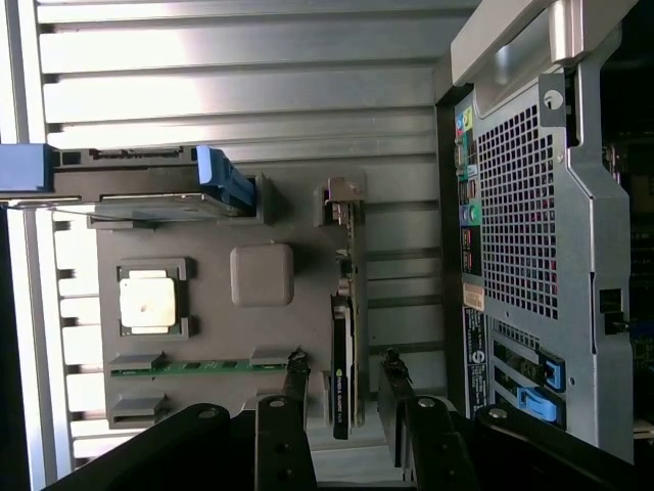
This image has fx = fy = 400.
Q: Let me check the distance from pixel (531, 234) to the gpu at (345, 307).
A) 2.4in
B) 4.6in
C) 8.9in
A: B) 4.6in
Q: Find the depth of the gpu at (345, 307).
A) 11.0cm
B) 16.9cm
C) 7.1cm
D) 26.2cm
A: D) 26.2cm
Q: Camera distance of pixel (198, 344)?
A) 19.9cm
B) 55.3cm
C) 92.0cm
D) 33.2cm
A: D) 33.2cm
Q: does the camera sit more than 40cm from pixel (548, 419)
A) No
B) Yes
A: A) No
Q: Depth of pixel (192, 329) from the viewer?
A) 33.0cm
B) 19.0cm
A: A) 33.0cm
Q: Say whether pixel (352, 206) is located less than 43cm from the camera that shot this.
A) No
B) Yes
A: B) Yes
